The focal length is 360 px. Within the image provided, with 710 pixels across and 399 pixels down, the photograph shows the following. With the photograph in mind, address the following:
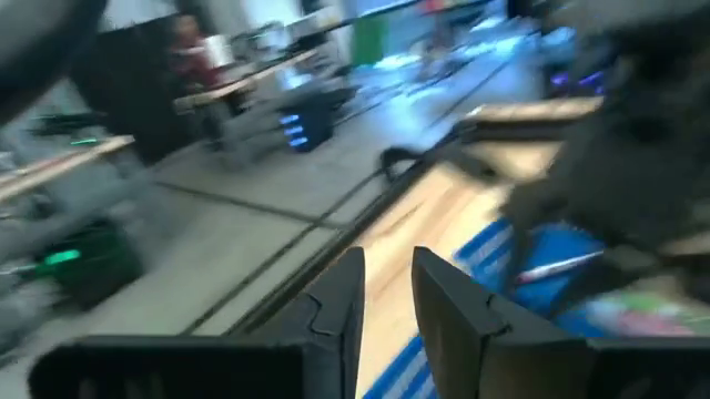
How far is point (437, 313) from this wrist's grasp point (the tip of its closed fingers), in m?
0.030

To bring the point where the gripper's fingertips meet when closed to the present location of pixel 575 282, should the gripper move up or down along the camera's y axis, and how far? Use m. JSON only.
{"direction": "down", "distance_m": 0.027}

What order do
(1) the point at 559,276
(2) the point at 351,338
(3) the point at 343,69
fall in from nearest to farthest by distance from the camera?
(2) the point at 351,338, (1) the point at 559,276, (3) the point at 343,69

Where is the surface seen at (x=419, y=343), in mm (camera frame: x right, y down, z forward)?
(49, 111, 283)

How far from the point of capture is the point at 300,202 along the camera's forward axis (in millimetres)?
2794

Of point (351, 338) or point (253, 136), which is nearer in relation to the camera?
point (351, 338)

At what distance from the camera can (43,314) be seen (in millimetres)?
2350

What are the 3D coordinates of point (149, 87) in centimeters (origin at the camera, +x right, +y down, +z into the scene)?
(-221.4, -123.4, 379.2)

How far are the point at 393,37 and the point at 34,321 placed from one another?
4.706 metres

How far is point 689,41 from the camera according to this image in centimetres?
15.4

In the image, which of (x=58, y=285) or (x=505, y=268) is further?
(x=58, y=285)

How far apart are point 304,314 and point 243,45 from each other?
426.2 cm

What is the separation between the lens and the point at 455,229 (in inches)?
18.46

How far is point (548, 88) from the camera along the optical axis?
2219mm

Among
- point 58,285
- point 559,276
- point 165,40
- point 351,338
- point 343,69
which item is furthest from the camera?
point 343,69

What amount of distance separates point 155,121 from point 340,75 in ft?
7.455

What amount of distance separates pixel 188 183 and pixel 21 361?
2272 mm

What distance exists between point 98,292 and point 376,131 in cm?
268.6

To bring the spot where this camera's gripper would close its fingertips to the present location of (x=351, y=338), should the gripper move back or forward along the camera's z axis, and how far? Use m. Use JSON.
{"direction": "back", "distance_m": 0.043}

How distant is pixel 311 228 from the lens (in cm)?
238.2

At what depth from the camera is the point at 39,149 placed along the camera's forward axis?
8.844 feet

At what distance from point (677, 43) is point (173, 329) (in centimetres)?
219.5

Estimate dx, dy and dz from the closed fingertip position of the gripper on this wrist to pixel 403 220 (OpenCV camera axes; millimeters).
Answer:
(57, 6, 419)

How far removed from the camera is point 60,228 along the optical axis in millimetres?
2495

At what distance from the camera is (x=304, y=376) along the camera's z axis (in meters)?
0.036

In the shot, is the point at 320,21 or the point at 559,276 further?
the point at 320,21

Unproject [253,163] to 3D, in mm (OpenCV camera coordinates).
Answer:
(-1169, -444, 4048)
